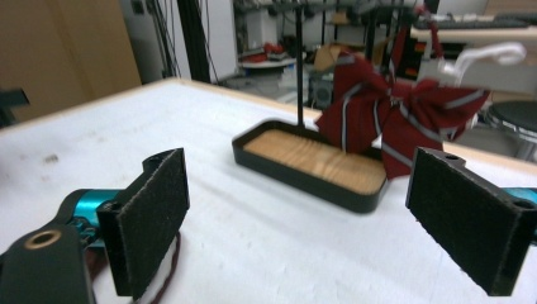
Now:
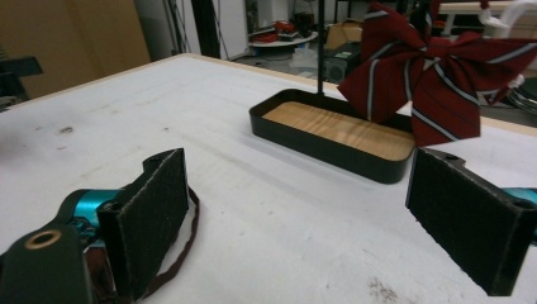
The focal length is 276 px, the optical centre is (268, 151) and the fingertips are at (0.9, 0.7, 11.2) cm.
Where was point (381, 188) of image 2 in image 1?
[355, 219]
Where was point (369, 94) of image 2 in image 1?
[342, 129]
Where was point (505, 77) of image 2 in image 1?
[462, 118]
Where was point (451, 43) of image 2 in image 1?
[412, 89]
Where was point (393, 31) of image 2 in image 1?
[360, 76]
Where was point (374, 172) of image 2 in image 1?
[349, 203]
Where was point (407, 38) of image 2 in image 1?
[373, 83]
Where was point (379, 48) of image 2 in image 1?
[350, 88]
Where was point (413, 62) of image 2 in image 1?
[380, 103]
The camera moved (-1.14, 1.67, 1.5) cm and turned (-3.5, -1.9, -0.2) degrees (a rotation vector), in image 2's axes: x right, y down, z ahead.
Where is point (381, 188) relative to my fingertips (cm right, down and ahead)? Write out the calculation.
Same point in image 1: (355, 219)
Lens distortion: small
With the camera's turn undone = (355, 219) rotated by (3.5, 1.9, 0.2) degrees = (364, 202)
Parallax in x = 364 - 381 = -17 px
Pixels from centre = 364 - 268 = 96 px
Depth = (focal length * move right - pixels from centre * move ahead) / parallax = (276 * (-1.14) - 96 * 1.5) / (-17) = (-314.64 - 144) / (-17) = -458.64 / (-17) = 27.0 cm
Right of the camera = (x - centre x) * depth / focal length = (381 - 268) * 27.0 / 276 = 11.1 cm
Down from the camera = (y - centre y) * depth / focal length = (188 - 151) * 27.0 / 276 = 3.6 cm
Offset = (right, down, depth) - fingertips = (11.1, 3.6, 27.0) - (0.9, 0.7, 11.2) = (10.2, 2.9, 15.8) cm
Would the fingertips close on that exact spot? no
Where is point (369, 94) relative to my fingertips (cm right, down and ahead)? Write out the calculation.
Same point in image 1: (342, 129)
Lens distortion: small
With the camera's turn undone = (342, 129) rotated by (3.5, 1.9, 0.2) degrees = (353, 112)
Parallax in y = 112 - 94 = 18 px
Pixels from centre = 112 - 151 = -39 px
Depth = (focal length * move down - pixels from centre * move ahead) / parallax = (276 * 1.67 - (-39) * 1.5) / 18 = (460.92 - (-58.5)) / 18 = 519.42 / 18 = 28.9 cm
Right of the camera = (x - centre x) * depth / focal length = (369 - 268) * 28.9 / 276 = 10.6 cm
Down from the camera = (y - centre y) * depth / focal length = (94 - 151) * 28.9 / 276 = -6.0 cm
Offset = (right, down, depth) - fingertips = (10.6, -6.0, 28.9) - (0.9, 0.7, 11.2) = (9.7, -6.7, 17.7) cm
Would the fingertips close on that exact spot? no
